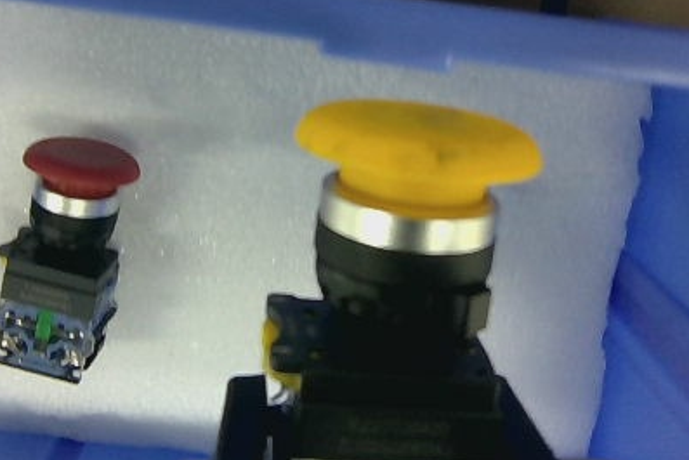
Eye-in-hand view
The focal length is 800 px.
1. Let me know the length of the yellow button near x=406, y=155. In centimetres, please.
3.9 cm
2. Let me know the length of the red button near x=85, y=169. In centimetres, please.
3.5 cm
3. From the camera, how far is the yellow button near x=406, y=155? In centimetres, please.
12.4 cm
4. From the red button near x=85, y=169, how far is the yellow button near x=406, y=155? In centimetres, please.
16.9 cm
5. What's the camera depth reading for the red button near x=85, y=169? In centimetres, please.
26.8 cm
